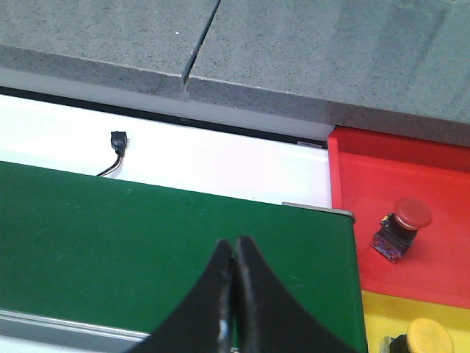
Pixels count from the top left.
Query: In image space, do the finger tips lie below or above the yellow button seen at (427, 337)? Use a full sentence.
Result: In the image, the finger tips are above the yellow button seen at (427, 337).
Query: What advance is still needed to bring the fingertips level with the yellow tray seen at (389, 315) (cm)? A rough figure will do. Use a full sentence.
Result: Moving straight along its axis, the tool tip reaches the level of the yellow tray seen at (389, 315) after 21 cm.
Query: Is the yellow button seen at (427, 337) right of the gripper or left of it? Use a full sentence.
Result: With the gripper as reference, the yellow button seen at (427, 337) sits to the right.
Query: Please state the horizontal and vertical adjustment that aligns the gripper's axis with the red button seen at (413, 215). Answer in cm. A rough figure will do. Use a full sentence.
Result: To line the gripper up with the red button seen at (413, 215) in its own frame, it should move 19 cm right and 11 cm down.
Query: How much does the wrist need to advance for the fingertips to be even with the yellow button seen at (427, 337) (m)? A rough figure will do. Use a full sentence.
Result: The approach depth from the fingertips to the yellow button seen at (427, 337) is about 0.13 m.
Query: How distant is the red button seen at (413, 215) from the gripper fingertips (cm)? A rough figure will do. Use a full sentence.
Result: The distance separating the red button seen at (413, 215) from the fingertips is 33 cm.
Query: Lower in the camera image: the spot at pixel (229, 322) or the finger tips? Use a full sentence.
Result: In the camera image, the spot at pixel (229, 322) appears lower than the finger tips.
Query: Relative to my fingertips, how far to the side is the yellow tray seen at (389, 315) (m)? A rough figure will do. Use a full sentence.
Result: The arm's lateral step to align the jaws with the yellow tray seen at (389, 315) is 0.16 m right.
